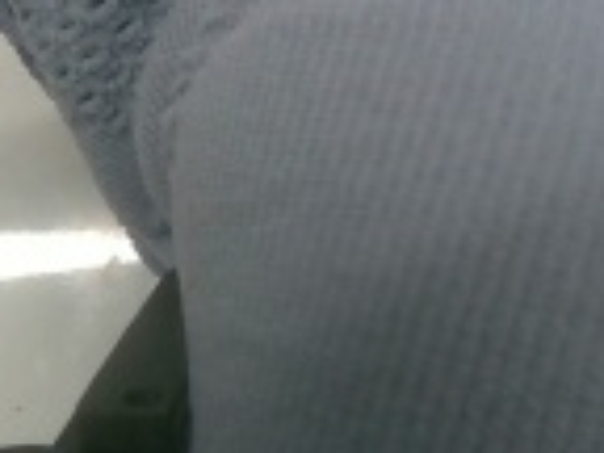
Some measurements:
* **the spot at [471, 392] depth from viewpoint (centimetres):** 6.0
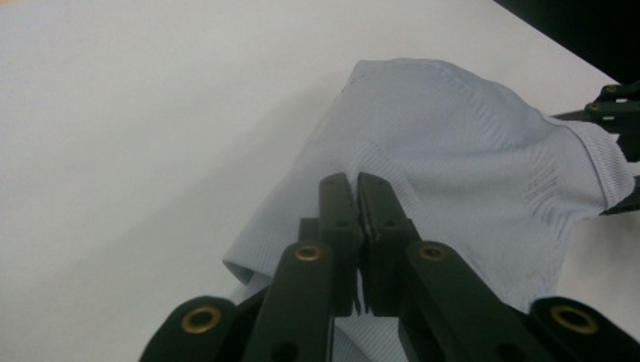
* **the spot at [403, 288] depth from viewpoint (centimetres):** 7.4
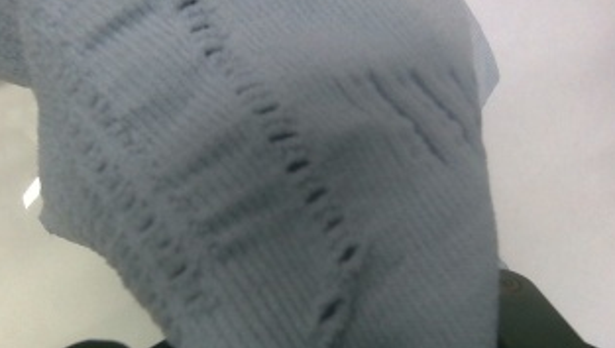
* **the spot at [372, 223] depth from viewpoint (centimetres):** 6.4
